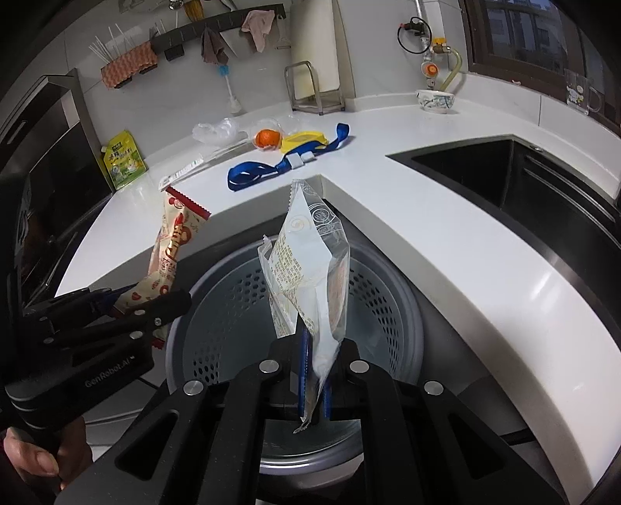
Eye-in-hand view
Compute the norm of the vector from the spot at pixel x=421, y=239 to the spot at pixel x=513, y=233. Measure in inches.
3.7 inches
Work out how far the spot at pixel x=428, y=248 is from the camera's viewpoint. Measure in inches.
6.3 inches
How far back from the lens is the spot at pixel x=156, y=98 in inches?
19.3 inches
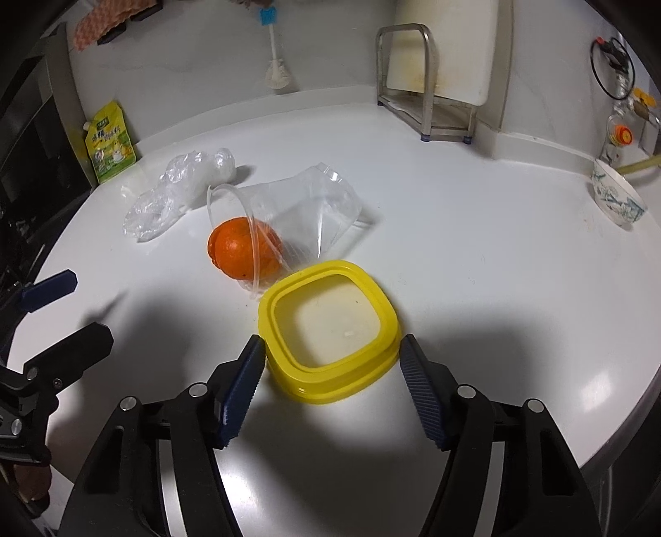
Compute the norm of the vector from the spot at pixel x=167, y=377 to the spot at pixel x=119, y=253. Measure in inches.
6.8 inches
Work out how far the spot at pixel x=527, y=223 is from the camera's viewpoint. Measure in inches.
7.1 inches
How far back from the lens is the spot at pixel x=476, y=241 in inches?
6.7 inches
